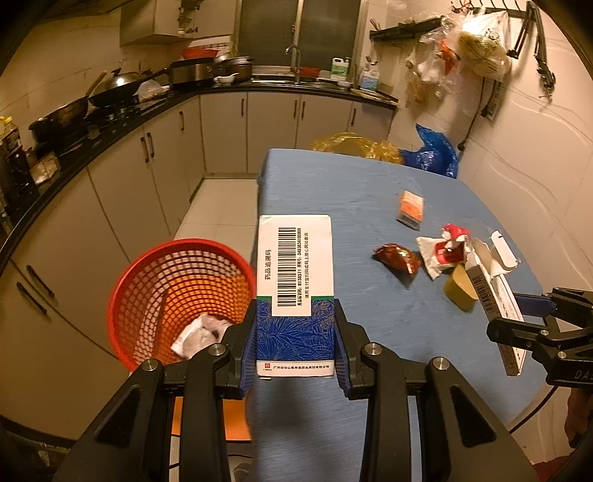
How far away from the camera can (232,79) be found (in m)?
1.300

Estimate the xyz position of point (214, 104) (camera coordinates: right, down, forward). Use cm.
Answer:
(-57.8, -100.9, 132.2)

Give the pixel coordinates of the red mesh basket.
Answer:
[178, 293]

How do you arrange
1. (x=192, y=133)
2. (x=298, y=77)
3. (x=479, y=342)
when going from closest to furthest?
(x=479, y=342) < (x=192, y=133) < (x=298, y=77)

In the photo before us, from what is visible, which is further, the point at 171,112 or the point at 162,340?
the point at 171,112

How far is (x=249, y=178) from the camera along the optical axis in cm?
180.7

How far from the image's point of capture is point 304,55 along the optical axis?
4.961ft

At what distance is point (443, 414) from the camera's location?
0.041m

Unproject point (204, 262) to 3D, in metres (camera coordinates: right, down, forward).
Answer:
(-0.137, 0.024, 0.325)

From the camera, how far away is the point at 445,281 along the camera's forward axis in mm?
313

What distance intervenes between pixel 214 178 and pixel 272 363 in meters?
1.925

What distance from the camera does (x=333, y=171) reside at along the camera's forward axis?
20.43 inches

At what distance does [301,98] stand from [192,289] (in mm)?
1485

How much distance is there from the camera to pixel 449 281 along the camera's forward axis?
289 millimetres

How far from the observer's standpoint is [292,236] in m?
0.105

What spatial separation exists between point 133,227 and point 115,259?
18.6cm

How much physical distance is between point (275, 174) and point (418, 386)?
18.39 inches

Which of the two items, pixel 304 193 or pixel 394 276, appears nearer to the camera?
pixel 394 276
